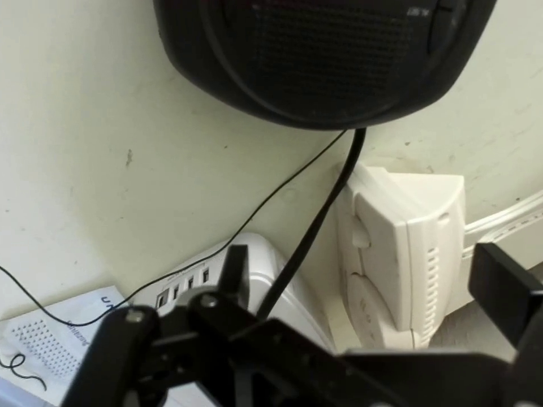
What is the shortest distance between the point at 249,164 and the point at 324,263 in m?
0.088

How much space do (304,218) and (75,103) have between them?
134 mm

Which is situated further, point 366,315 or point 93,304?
point 93,304

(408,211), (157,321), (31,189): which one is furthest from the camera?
(31,189)

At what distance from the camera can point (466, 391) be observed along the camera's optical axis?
0.271 ft

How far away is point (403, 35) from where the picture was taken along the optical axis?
0.151m

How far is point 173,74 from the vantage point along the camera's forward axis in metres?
0.197

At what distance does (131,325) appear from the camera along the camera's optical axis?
0.341 ft

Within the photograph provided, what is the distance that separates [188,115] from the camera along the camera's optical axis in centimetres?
20.7

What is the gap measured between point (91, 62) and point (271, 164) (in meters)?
0.098

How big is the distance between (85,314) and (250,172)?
139mm

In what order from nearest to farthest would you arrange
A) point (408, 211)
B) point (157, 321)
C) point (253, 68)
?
point (157, 321) → point (253, 68) → point (408, 211)

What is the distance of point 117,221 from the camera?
23.3cm

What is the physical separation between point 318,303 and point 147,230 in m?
0.117

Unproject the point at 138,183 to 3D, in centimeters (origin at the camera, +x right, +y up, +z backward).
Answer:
(-7.1, 1.1, -22.3)

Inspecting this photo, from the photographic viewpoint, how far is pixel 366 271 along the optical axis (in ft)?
0.712

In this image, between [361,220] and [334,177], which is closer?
[361,220]

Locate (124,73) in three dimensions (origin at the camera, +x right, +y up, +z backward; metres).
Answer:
(-0.068, 0.060, -0.194)

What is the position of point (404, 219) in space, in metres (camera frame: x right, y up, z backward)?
(0.059, -0.007, -0.182)

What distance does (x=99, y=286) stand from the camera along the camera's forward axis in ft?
0.836

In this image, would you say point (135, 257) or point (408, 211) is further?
point (135, 257)

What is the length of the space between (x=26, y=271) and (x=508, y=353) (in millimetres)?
332

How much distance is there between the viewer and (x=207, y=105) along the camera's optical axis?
0.675 ft
